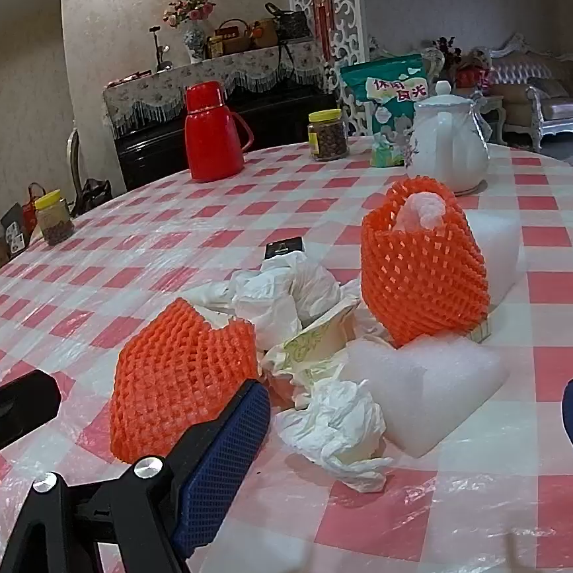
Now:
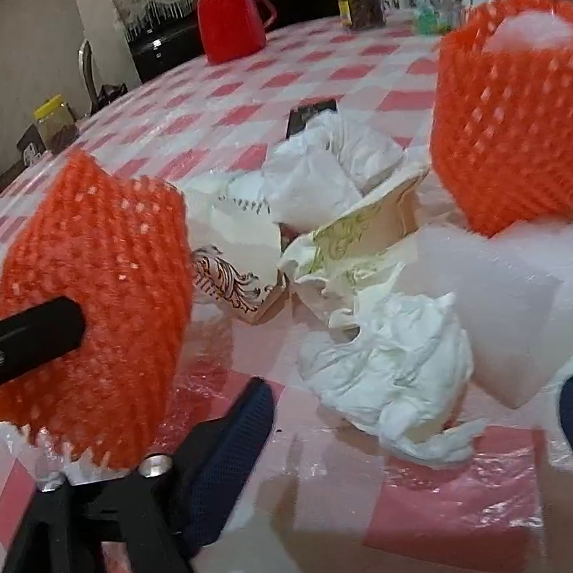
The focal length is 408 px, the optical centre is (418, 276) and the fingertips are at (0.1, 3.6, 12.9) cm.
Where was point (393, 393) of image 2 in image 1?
[329, 436]
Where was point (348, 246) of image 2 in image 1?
[307, 353]
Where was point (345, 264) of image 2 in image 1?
[305, 364]
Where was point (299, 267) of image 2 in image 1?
[275, 365]
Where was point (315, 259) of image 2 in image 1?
[285, 361]
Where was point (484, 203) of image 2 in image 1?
[397, 324]
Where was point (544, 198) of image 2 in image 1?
[438, 319]
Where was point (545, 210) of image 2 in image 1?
[442, 326]
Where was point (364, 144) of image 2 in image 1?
[315, 289]
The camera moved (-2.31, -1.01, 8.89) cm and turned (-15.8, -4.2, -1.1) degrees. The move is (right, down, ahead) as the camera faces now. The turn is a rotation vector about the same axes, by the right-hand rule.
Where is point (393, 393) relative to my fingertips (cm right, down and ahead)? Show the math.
Same point in image 1: (329, 436)
Lens distortion: too large to triangulate
Depth by eye ~ 11.2 cm
Right of the camera = (x - centre x) * depth / focal length = (393 - 418) * 11.2 / 408 = -0.7 cm
Down from the camera = (y - centre y) * depth / focal length = (393 - 276) * 11.2 / 408 = 3.2 cm
Offset = (right, down, depth) - fingertips = (-0.7, 3.2, 11.2) - (0.1, 3.6, 12.9) = (-0.8, -0.4, -1.7) cm
Would closing now pinch that exact spot? yes
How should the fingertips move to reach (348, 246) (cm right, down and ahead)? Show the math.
Same point in image 1: (307, 353)
Lens distortion: small
With the camera's turn undone = (307, 353) rotated by (15.8, 4.2, 1.1) degrees = (340, 237)
Disparity in y = 237 - 246 = -9 px, too small to triangulate
Depth by eye ~ 17.4 cm
Right of the camera = (x - centre x) * depth / focal length = (348 - 418) * 17.4 / 408 = -3.0 cm
Down from the camera = (y - centre y) * depth / focal length = (246 - 276) * 17.4 / 408 = -1.3 cm
Offset = (right, down, depth) - fingertips = (-3.0, -1.3, 17.4) - (0.1, 3.6, 12.9) = (-3.1, -4.9, 4.5) cm
Would closing now pinch that exact spot? no
